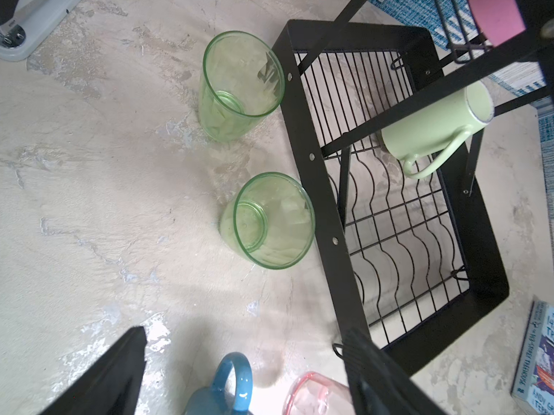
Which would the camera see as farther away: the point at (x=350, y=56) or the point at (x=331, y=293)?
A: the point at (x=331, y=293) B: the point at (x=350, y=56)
B: the point at (x=350, y=56)
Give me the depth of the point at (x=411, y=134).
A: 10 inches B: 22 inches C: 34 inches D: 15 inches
D: 15 inches
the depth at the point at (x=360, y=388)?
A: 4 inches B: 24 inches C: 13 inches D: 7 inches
A: 4 inches
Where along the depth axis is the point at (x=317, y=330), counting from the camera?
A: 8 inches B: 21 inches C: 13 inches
C: 13 inches
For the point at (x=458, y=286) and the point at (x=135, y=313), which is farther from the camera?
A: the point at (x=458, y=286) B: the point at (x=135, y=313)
A: the point at (x=458, y=286)
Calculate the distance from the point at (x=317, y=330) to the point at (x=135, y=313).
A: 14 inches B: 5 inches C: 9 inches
C: 9 inches
